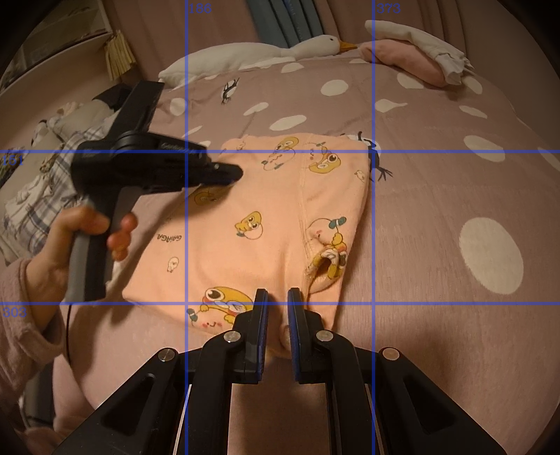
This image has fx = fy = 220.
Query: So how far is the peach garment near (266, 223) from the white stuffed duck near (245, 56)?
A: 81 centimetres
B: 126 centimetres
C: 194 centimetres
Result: A
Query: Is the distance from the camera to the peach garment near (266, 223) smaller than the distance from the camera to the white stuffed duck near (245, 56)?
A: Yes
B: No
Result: A
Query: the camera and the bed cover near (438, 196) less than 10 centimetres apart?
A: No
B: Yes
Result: A
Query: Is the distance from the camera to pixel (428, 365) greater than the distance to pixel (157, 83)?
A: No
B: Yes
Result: A
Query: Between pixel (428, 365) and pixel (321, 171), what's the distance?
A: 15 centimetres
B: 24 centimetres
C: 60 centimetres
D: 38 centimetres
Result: A
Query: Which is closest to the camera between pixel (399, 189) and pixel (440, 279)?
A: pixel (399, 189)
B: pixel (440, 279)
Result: B
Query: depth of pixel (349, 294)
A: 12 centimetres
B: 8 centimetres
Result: A
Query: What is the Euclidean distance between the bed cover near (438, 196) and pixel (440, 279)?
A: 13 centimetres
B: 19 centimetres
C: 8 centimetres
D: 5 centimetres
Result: C
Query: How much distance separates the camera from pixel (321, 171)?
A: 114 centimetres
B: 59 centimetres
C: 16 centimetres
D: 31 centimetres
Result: C
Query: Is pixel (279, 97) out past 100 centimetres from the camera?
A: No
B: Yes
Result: A
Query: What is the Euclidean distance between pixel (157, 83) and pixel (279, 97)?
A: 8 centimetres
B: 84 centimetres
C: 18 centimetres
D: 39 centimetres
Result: D
